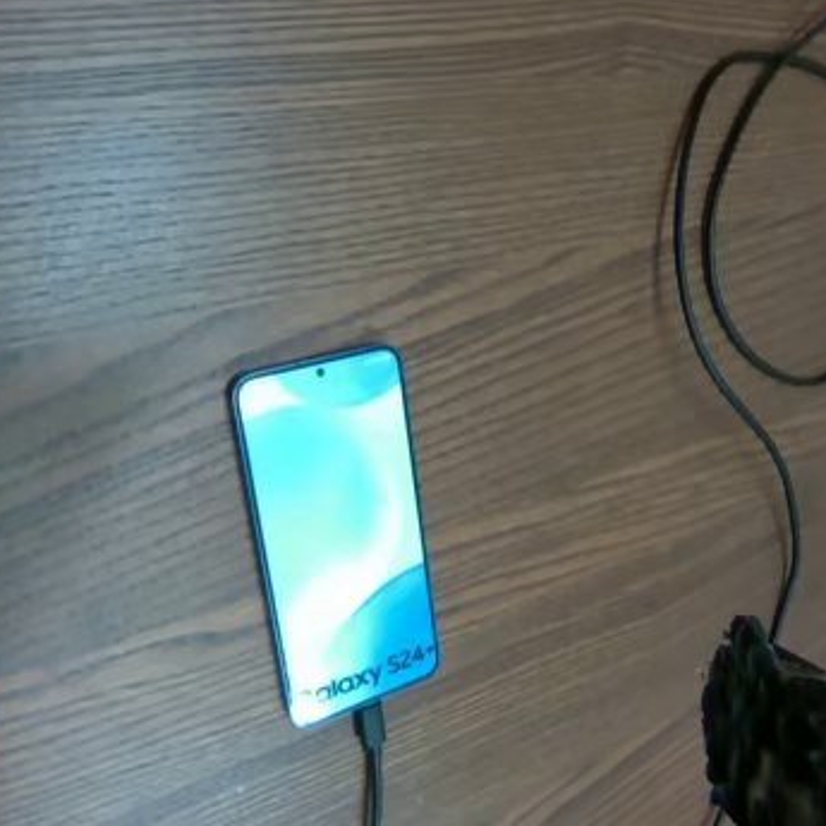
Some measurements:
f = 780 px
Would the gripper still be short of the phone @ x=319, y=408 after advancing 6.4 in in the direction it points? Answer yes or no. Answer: yes
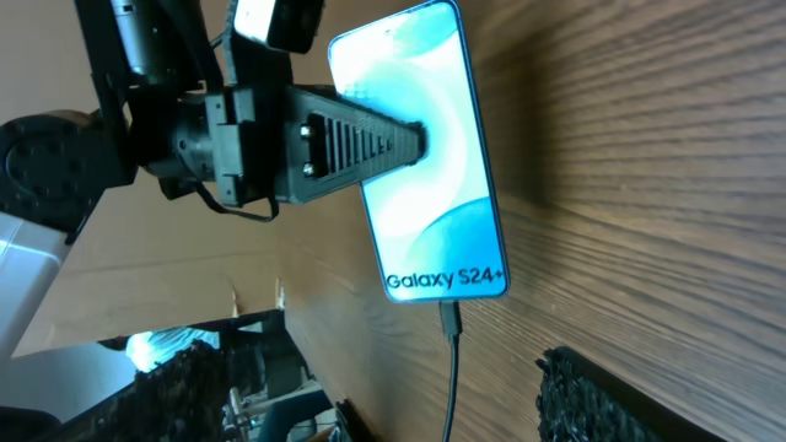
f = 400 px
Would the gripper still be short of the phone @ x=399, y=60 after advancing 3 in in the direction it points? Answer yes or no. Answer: yes
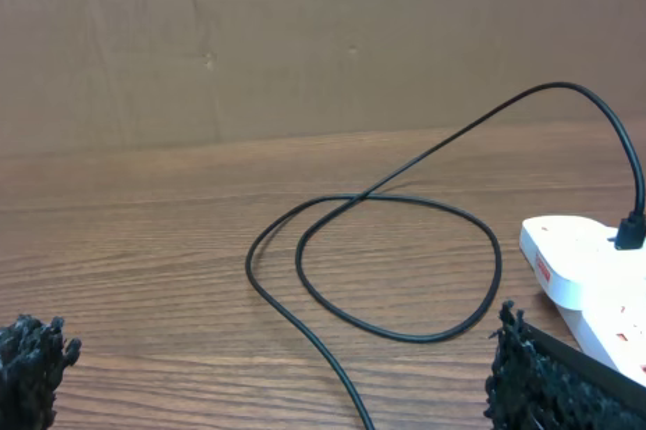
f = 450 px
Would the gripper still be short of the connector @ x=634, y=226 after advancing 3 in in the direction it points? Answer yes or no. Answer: yes
